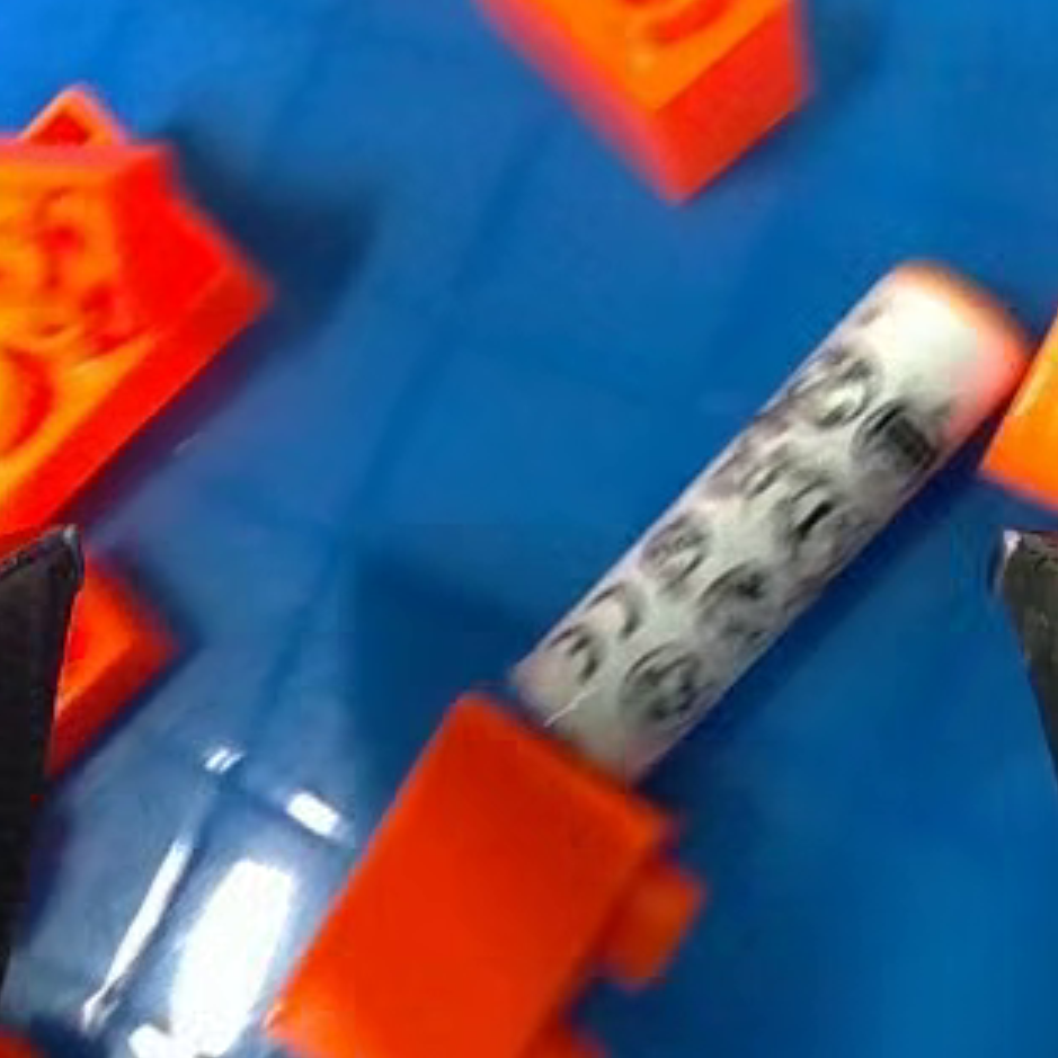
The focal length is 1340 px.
Does a 3 centimeters opening suffice to grasp the battery across its width?
yes

